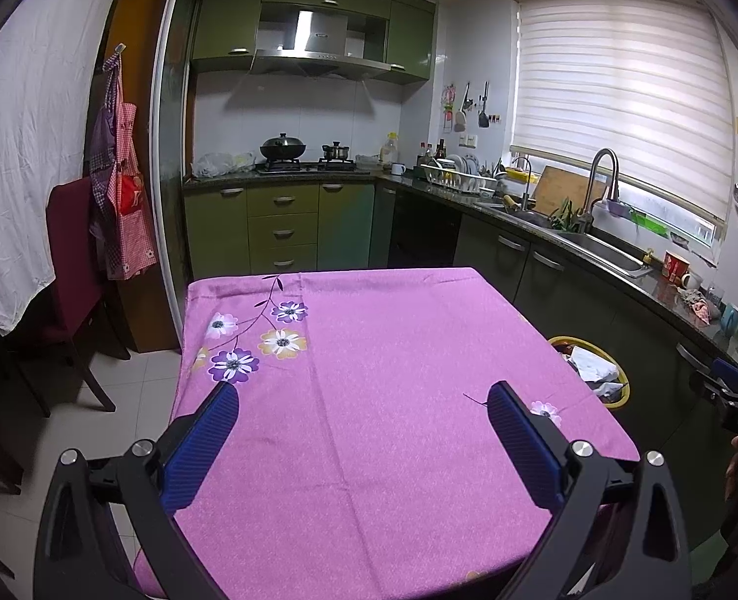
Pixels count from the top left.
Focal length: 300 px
From the lens, point <335, 534> is about 20.7 cm away.
The image puts point <405, 551> at a depth of 19.6 cm.
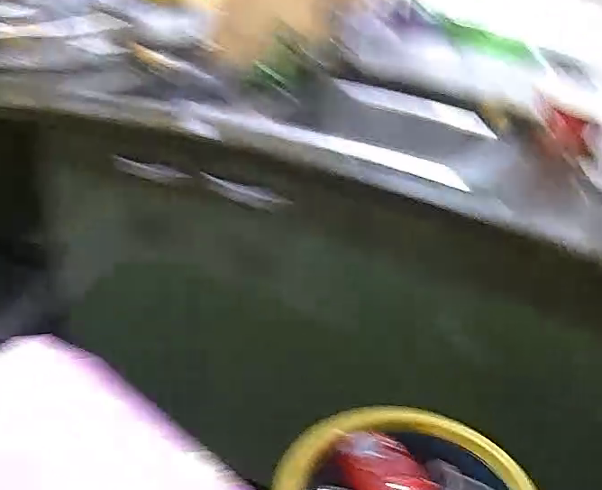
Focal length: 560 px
From the lens, point <164, 177> is about 90.1 cm away.
The image puts point <260, 288> at a depth of 90.0 cm.
